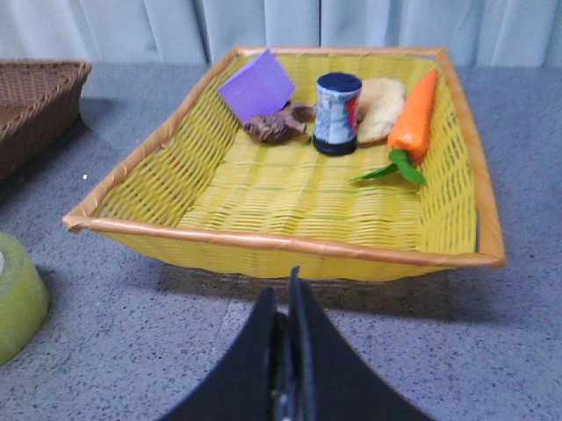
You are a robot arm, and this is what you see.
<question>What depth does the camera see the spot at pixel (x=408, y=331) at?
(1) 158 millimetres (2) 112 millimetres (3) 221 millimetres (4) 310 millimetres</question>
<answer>(4) 310 millimetres</answer>
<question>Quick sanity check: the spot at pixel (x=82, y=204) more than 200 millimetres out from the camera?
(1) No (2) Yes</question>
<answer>(2) Yes</answer>
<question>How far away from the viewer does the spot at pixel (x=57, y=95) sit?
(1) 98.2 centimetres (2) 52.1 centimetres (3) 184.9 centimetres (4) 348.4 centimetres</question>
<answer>(2) 52.1 centimetres</answer>
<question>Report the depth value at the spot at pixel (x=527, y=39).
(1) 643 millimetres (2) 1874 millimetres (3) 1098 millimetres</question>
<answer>(1) 643 millimetres</answer>
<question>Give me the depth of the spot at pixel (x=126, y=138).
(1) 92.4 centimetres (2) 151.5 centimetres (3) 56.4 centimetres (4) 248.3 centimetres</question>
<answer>(3) 56.4 centimetres</answer>
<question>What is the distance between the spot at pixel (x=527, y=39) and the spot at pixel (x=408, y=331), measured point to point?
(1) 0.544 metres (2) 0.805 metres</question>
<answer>(1) 0.544 metres</answer>
